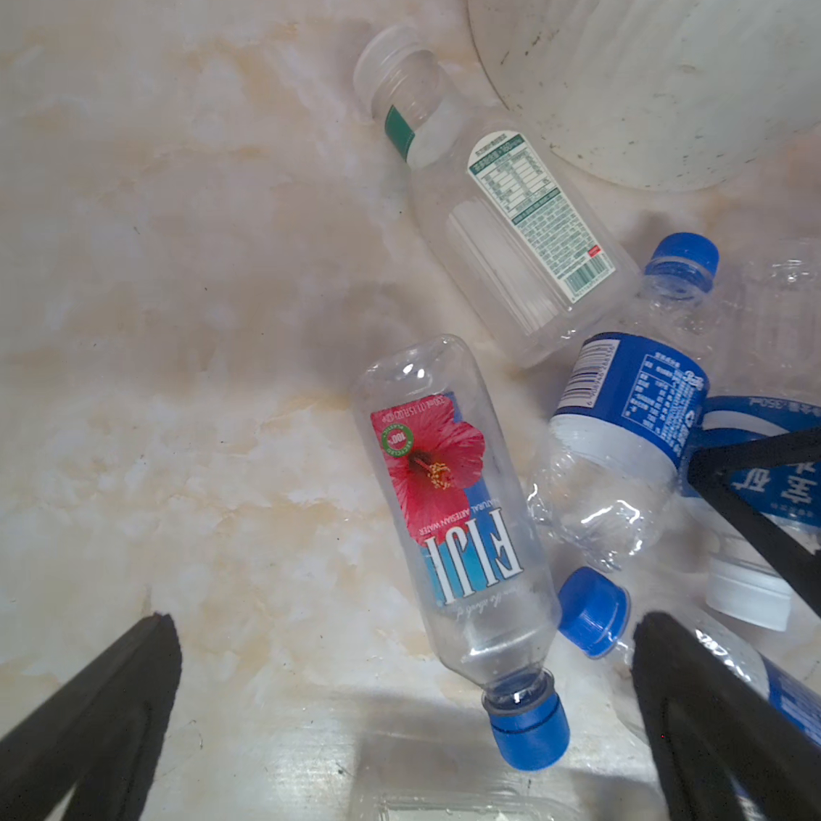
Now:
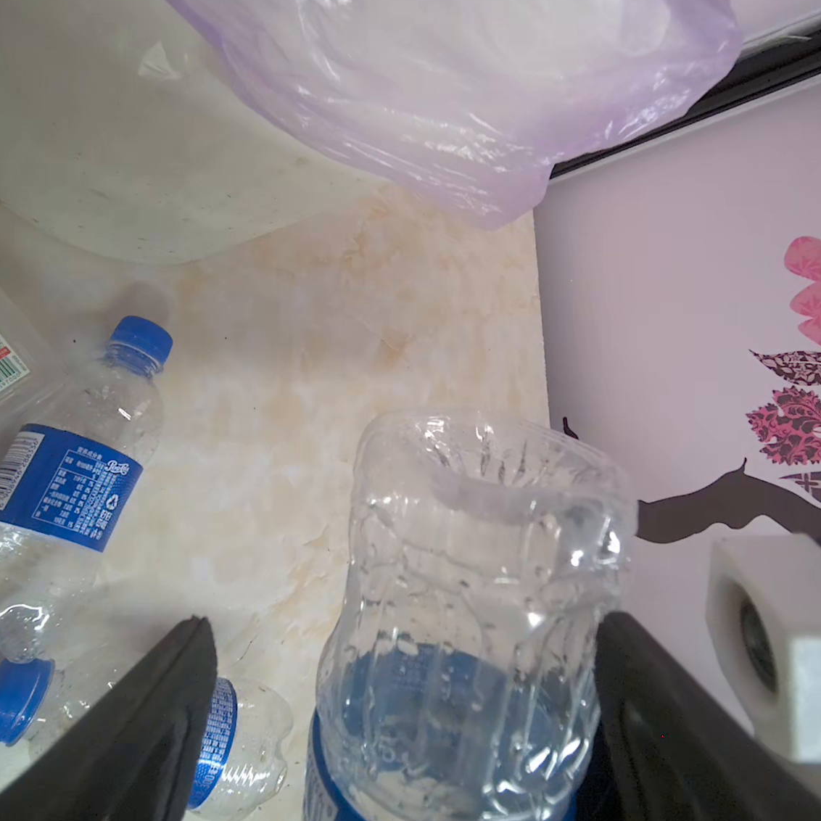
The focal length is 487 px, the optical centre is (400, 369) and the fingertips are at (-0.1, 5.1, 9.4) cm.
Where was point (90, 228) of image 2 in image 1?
[641, 142]
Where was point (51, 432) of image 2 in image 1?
[627, 338]
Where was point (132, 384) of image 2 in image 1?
[692, 296]
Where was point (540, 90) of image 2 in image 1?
out of view
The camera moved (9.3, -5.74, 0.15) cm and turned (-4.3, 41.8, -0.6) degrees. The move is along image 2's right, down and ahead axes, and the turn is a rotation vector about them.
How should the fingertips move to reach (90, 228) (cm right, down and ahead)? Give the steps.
In image 1: (641, 142)
Lens distortion: small
Corrected for the turn = (641, 142) rotated by (4.3, -41.8, 0.6) degrees = (269, 114)
Parallax in x = 269 − 90 = 179 px
Pixels from centre = 269 − 400 = -131 px
Depth = (focal length × move right − pixels from centre × move ahead) / parallax = (487 × 9.3 − (-131) × 0.15) / 179 = (4529.1 − (-19.65)) / 179 = 4548.75 / 179 = 25.4 cm
Right of the camera ≈ -16.3 cm
Down from the camera ≈ -6.9 cm
From the fingertips = (right, down, depth) − fingertips = (-16.3, -6.9, 25.4) − (-0.1, 5.1, 9.4) = (-16.2, -12.0, 16.0) cm
Between the fingers? no
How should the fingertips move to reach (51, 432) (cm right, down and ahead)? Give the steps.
In image 1: (627, 338)
Lens distortion: small
Corrected for the turn = (627, 338) rotated by (4.3, -41.8, 0.6) degrees = (253, 302)
Parallax in x = 253 − 51 = 202 px
Pixels from centre = 253 − 400 = -147 px
Depth = (focal length × move right − pixels from centre × move ahead) / parallax = (487 × 9.3 − (-147) × 0.15) / 202 = (4529.1 − (-22.05)) / 202 = 4551.15 / 202 = 22.5 cm
Right of the camera ≈ -16.2 cm
Down from the camera ≈ 2.7 cm
From the fingertips = (right, down, depth) − fingertips = (-16.2, 2.7, 22.5) − (-0.1, 5.1, 9.4) = (-16.1, -2.4, 13.1) cm
Between the fingers? no
